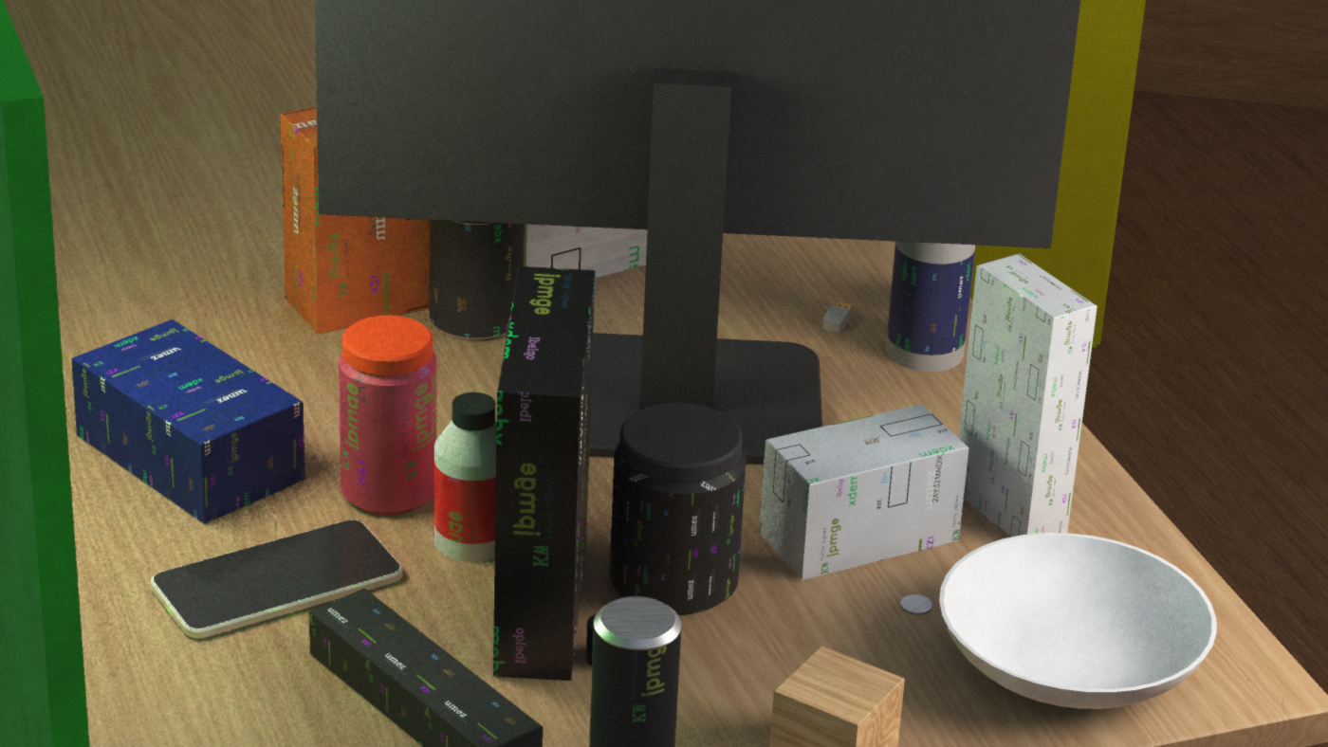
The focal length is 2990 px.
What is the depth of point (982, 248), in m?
3.917
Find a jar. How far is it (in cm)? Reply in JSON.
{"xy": [677, 506], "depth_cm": 198.7}
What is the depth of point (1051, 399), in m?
2.069
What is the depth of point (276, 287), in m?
2.410
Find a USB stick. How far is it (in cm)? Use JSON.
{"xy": [837, 317], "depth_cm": 238.6}
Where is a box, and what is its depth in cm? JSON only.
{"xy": [1024, 395], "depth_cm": 208.2}
